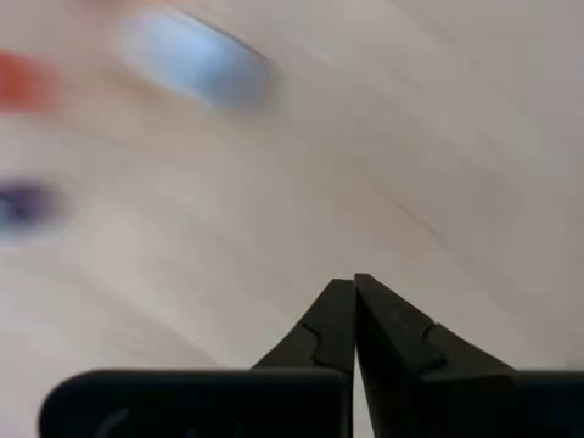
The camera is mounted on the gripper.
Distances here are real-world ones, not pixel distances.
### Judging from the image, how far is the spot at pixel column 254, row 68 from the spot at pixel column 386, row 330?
around 3.9 inches

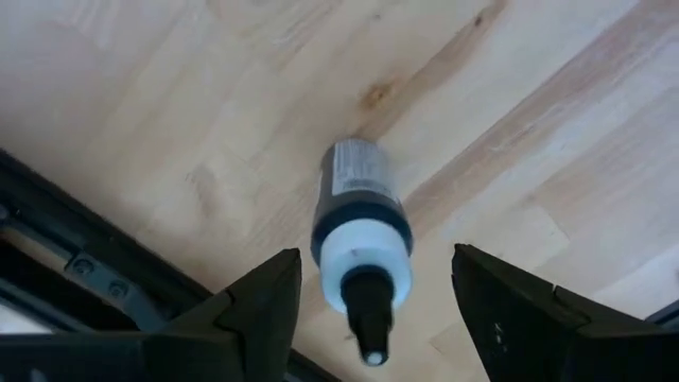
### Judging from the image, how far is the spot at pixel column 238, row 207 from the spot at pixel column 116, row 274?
around 3.1 inches

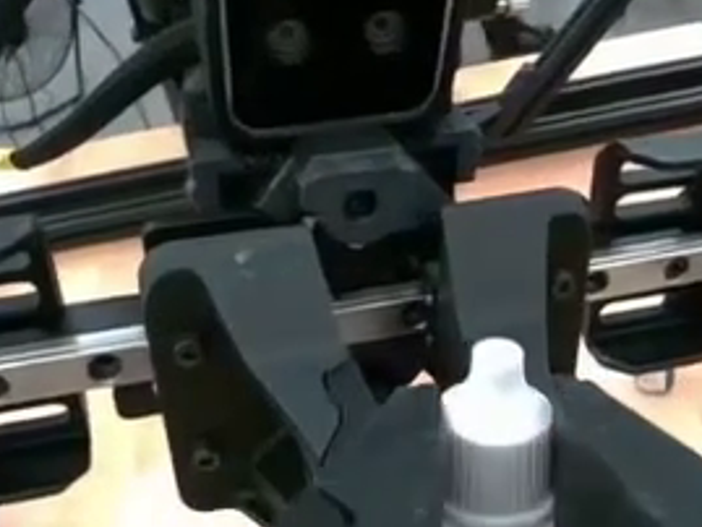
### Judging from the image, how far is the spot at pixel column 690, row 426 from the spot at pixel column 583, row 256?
around 9.6 inches

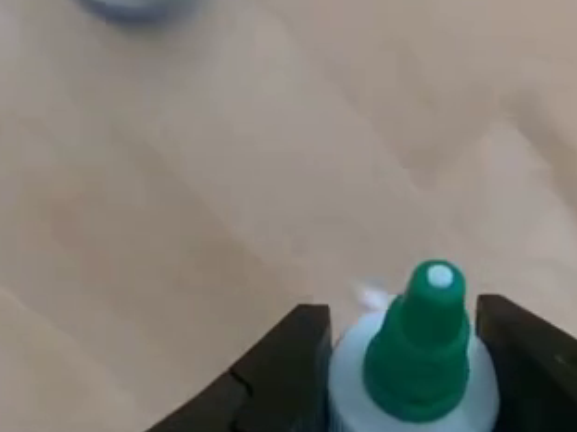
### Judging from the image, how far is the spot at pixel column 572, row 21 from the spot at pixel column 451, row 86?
around 1.8 inches

